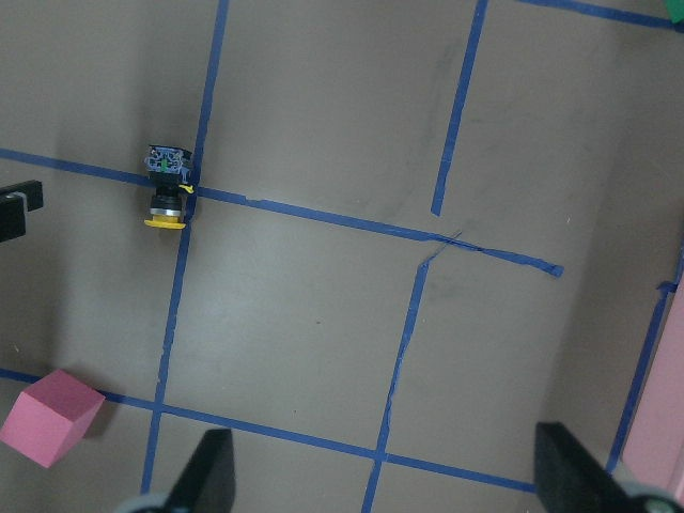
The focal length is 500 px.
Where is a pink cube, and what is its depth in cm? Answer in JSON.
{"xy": [48, 418], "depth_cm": 48.3}
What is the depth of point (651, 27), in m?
0.458
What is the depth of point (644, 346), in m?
0.496
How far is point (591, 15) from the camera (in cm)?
45.9
